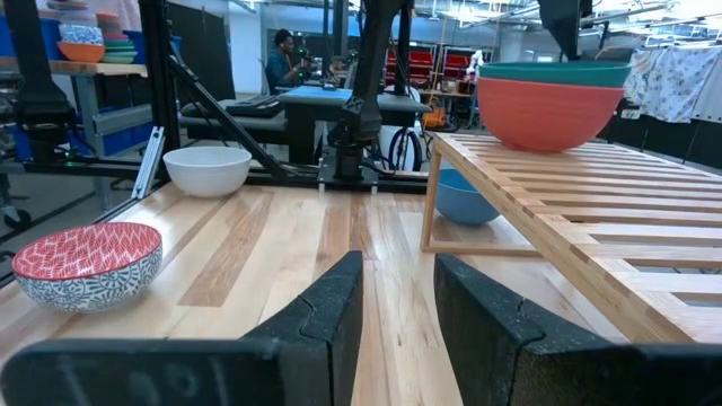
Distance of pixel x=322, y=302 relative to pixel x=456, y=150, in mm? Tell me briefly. Straight-line distance, pixel x=456, y=150 to pixel x=322, y=302: 331 millimetres.
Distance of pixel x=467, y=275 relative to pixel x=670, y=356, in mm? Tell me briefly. Straight-line distance, pixel x=670, y=356 to pixel x=467, y=275: 52 millimetres.
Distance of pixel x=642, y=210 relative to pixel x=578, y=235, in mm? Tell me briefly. Straight-line distance, pixel x=578, y=235 to pixel x=642, y=210: 88 millimetres.
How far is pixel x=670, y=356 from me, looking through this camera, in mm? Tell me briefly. Pixel x=670, y=356 has a depth from the camera of 34 millimetres.
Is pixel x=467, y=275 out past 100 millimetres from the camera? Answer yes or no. no
